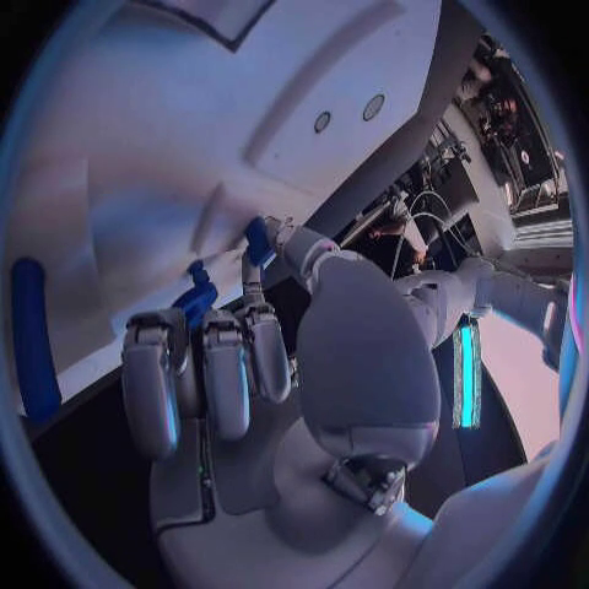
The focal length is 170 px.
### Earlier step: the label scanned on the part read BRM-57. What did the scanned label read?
BRM-57

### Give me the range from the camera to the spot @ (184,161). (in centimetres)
About 5.5 centimeters

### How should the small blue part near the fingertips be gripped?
Pinch it gently between the thumb and fingers, without squeezing too hard.

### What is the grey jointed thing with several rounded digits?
It is a robotic hand.

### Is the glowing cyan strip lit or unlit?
Lit

